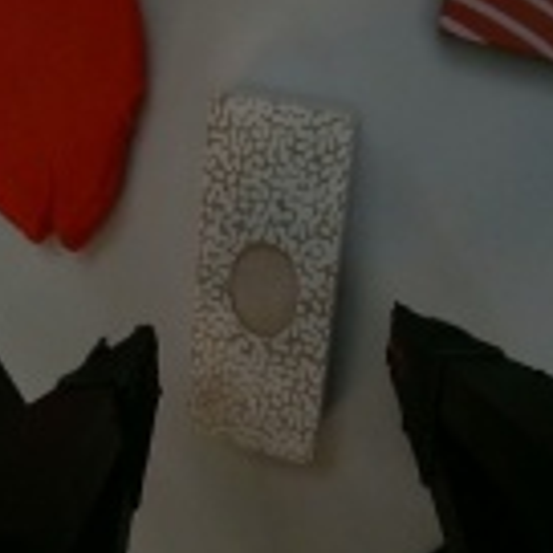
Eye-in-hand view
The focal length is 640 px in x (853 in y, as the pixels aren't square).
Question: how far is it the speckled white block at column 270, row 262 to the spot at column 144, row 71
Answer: 56 mm

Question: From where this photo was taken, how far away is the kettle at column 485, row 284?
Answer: This photo doesn't show any kettle.

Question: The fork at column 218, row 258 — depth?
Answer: I can't see the fork here.

